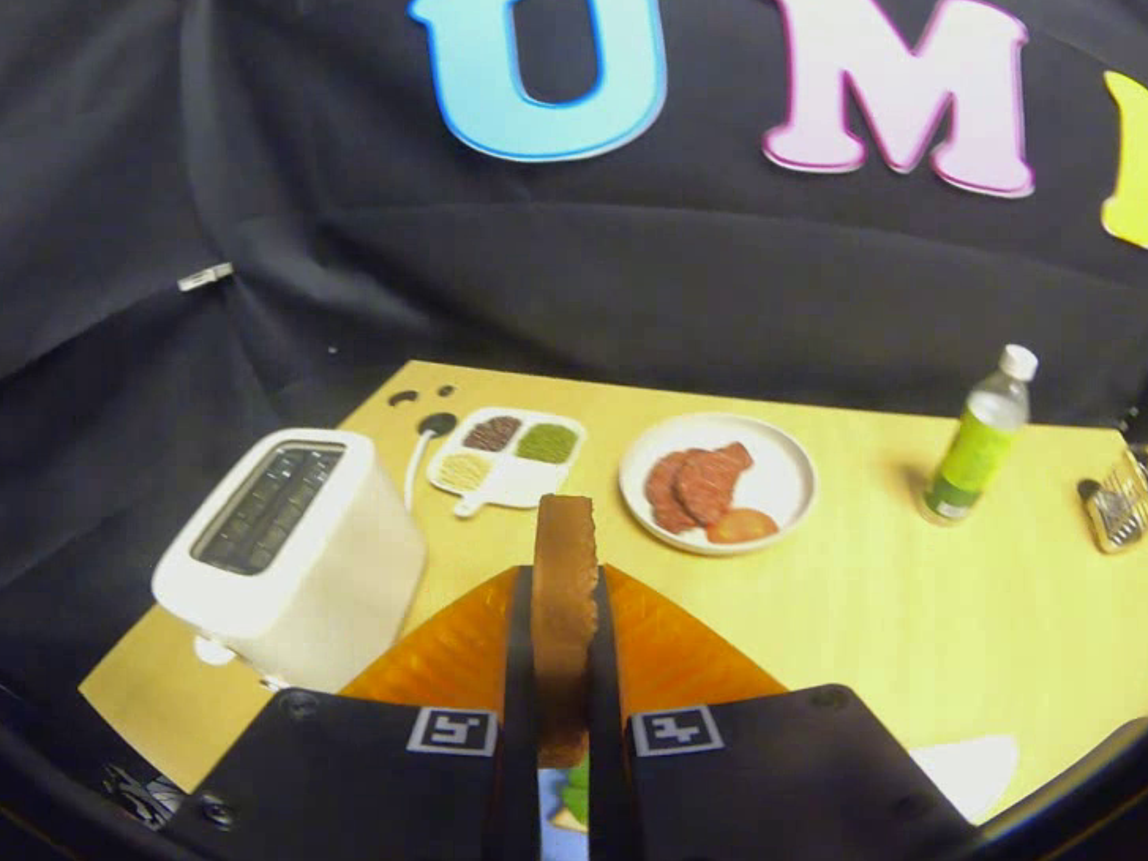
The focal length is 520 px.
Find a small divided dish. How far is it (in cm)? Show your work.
Position in the image: (507, 460)
Opposite edges: (428, 469), (580, 448)
Size in pixels = sqrt((580 - 428)**2 + (469 - 448)**2) = 153 px
True size ~ 17.5 cm
Depth = focal length * true size / size in pixels = 520 * 17.5 / 153 = 59.5 cm
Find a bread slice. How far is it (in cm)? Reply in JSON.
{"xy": [562, 588], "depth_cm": 10.7}
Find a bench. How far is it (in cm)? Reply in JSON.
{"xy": [934, 605], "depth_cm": 33.8}
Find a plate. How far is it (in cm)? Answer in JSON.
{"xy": [776, 482], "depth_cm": 51.5}
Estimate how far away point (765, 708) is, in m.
0.067
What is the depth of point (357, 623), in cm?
31.7
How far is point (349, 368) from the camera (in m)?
0.927
